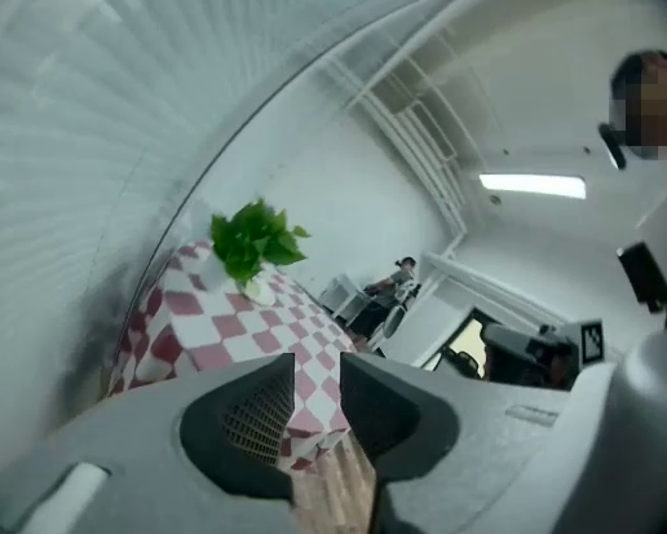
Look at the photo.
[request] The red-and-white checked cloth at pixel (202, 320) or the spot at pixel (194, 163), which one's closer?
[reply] the spot at pixel (194, 163)
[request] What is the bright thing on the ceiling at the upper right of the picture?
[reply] A lit ceiling light
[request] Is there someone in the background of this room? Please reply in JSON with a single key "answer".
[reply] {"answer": "yes"}
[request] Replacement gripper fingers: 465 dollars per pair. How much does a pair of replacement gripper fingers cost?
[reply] 465 dollars
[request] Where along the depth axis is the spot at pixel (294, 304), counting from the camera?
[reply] 78 centimeters
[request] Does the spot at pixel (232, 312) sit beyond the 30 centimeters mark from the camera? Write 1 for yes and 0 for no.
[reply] 1
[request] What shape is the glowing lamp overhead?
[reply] It is a long, narrow rectangle.
